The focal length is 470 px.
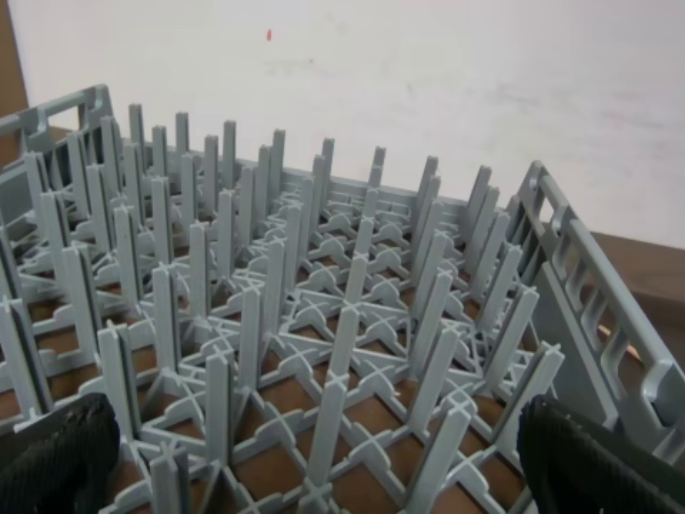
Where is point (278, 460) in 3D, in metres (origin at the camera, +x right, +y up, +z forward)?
(-0.035, -0.112, 0.253)

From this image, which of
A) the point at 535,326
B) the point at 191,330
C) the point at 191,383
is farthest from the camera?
the point at 535,326

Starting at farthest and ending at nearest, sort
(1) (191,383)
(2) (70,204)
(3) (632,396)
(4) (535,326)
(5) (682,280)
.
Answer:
1. (5) (682,280)
2. (2) (70,204)
3. (4) (535,326)
4. (1) (191,383)
5. (3) (632,396)

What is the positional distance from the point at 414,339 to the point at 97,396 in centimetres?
28.0

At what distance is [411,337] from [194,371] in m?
0.157

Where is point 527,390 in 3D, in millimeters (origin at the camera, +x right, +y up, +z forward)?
(98, -71, 252)

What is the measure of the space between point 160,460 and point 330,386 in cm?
7.3

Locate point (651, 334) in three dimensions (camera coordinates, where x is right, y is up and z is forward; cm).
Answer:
(16.4, -4.1, 25.5)

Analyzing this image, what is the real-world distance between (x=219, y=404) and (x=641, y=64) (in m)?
0.551

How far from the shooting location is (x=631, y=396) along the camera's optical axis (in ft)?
0.812

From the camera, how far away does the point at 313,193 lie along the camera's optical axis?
0.468 m

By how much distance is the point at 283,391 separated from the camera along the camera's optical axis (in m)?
0.294

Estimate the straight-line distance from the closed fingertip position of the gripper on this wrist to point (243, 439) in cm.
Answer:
18.5

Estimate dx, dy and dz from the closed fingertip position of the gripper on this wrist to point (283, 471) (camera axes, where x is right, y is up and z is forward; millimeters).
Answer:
(-25, -82, 153)

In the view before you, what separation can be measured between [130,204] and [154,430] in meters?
0.267

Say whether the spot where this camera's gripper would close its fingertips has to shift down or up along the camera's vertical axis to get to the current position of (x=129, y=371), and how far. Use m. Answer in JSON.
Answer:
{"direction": "down", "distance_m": 0.022}

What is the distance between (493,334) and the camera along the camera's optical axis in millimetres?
363

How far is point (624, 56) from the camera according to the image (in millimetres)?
508

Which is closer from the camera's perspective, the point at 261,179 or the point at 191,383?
the point at 191,383

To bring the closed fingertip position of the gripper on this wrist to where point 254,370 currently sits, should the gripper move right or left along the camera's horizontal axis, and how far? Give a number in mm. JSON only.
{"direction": "left", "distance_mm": 45}

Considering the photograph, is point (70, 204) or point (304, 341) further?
point (70, 204)

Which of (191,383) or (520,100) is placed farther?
(520,100)

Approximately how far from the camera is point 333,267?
39.7cm

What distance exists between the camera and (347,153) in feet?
1.962

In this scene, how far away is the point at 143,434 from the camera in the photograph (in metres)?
0.243

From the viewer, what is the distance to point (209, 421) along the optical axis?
0.720 ft

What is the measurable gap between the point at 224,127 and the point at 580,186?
42.6 centimetres
